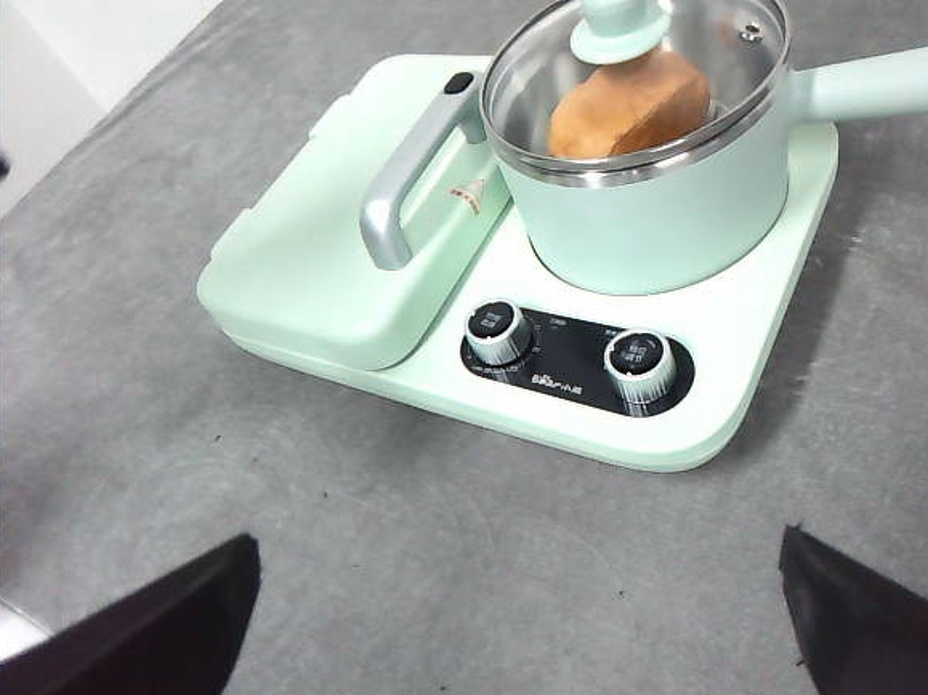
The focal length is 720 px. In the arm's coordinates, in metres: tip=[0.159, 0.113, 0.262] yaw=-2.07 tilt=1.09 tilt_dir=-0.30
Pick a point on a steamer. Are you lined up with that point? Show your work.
Steamer: pixel (665, 202)
Going straight down, the gripper lands: below the image
Gap right in the image ≈ 0.031 m
Gap up in the image ≈ 0.228 m
Image right, in the arm's axes = (cos(yaw), sin(yaw)) = (cos(-2.07), sin(-2.07)) = (-0.479, -0.878)
Image up, in the arm's axes = (-sin(yaw), cos(yaw)) = (0.878, -0.479)
Move = gap right · image right + gap up · image up = 0.031 · (-0.479, -0.878) + 0.228 · (0.878, -0.479) = (0.185, -0.136) m
Goal = tip + move = (0.159, 0.113) + (0.185, -0.136) = (0.344, -0.023) m
Distance to move = √(0.185² + (-0.136)²) = 0.230 m
Lined up (within 0.02 m)? 0.230 ≥ 0.02, so no
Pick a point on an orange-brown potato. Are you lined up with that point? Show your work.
Orange-brown potato: pixel (629, 103)
Going straight down, the gripper lands: below the image
Gap right in the image ≈ 0.023 m
Gap up in the image ≈ 0.281 m
Image right, in the arm's axes = (cos(yaw), sin(yaw)) = (cos(-2.07), sin(-2.07)) = (-0.479, -0.878)
Image up, in the arm's axes = (-sin(yaw), cos(yaw)) = (0.878, -0.479)
Move = gap right · image right + gap up · image up = 0.023 · (-0.479, -0.878) + 0.281 · (0.878, -0.479) = (0.236, -0.155) m
Goal = tip + move = (0.159, 0.113) + (0.236, -0.155) = (0.395, -0.042) m
Distance to move = √(0.236² + (-0.155)²) = 0.282 m
Lined up (within 0.02 m)? 0.282 ≥ 0.02, so no
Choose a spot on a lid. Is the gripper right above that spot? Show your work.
Lid: pixel (616, 24)
Going straight down, the gripper lands: below the image
Gap right in the image ≈ 0.026 m
Gap up in the image ≈ 0.290 m
Image right, in the arm's axes = (cos(yaw), sin(yaw)) = (cos(-2.07), sin(-2.07)) = (-0.479, -0.878)
Image up, in the arm's axes = (-sin(yaw), cos(yaw)) = (0.878, -0.479)
Move = gap right · image right + gap up · image up = 0.026 · (-0.479, -0.878) + 0.290 · (0.878, -0.479) = (0.242, -0.162) m
Goal = tip + move = (0.159, 0.113) + (0.242, -0.162) = (0.401, -0.049) m
Distance to move = √(0.242² + (-0.162)²) = 0.291 m
Lined up (within 0.02 m)? 0.291 ≥ 0.02, so no
